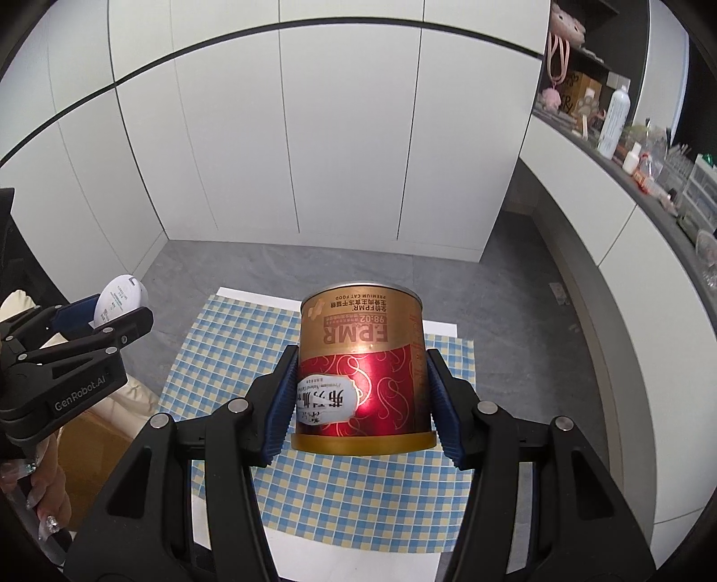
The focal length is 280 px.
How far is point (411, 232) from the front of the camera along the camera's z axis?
4.071ft

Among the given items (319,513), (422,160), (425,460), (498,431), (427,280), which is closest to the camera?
(498,431)

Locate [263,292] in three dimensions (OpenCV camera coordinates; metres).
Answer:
(-0.425, 0.039, 1.169)

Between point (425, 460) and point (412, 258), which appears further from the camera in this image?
point (412, 258)

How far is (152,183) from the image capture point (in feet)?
3.60

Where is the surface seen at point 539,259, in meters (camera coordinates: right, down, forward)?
(1.053, -0.142, 1.378)

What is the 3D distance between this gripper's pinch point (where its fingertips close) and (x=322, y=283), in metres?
1.10

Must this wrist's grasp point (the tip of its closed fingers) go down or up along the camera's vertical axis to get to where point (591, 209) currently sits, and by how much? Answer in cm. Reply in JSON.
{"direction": "up", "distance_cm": 22.2}

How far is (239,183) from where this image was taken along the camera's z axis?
1101 millimetres

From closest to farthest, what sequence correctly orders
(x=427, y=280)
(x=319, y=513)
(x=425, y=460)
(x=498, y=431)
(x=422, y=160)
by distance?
(x=498, y=431) < (x=319, y=513) < (x=425, y=460) < (x=422, y=160) < (x=427, y=280)

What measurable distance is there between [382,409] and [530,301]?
1374 millimetres

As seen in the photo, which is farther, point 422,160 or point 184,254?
point 184,254

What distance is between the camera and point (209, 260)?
1.29m

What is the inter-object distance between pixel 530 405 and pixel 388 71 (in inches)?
51.45

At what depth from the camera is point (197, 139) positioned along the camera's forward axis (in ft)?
3.04

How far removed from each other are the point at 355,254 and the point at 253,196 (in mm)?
562

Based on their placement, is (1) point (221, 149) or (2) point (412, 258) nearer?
(1) point (221, 149)

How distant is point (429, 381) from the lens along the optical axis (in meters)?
0.10

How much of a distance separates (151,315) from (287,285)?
1061mm

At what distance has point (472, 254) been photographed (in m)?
1.30

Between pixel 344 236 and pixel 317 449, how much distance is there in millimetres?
1256

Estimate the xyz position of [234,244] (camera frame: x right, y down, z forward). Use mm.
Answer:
(-676, -209, 1366)

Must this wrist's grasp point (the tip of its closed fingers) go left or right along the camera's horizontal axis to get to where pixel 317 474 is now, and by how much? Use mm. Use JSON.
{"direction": "left", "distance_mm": 70}

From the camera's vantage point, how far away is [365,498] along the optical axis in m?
0.34

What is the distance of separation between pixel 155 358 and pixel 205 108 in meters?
1.07

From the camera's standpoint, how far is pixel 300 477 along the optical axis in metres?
0.35

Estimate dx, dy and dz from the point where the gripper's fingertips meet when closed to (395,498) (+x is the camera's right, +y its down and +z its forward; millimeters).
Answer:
(55, 303, 206)
